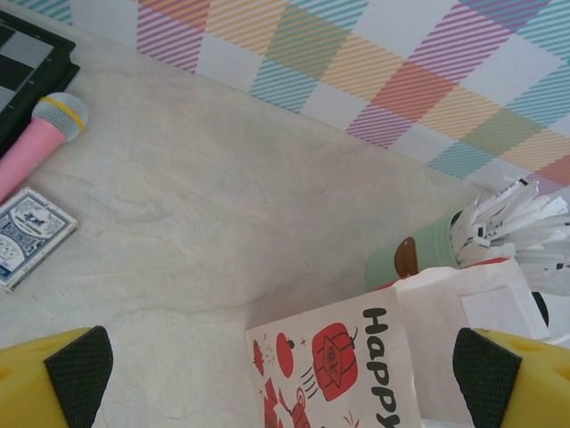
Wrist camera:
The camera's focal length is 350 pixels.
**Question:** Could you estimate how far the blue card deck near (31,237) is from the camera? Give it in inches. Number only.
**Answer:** 13.9

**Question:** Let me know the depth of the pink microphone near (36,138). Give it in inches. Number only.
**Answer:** 14.7

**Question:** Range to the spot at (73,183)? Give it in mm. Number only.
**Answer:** 407

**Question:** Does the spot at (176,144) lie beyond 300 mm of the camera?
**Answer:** yes

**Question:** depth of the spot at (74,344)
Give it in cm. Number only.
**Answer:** 7.9

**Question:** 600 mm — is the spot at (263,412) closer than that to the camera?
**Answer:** yes

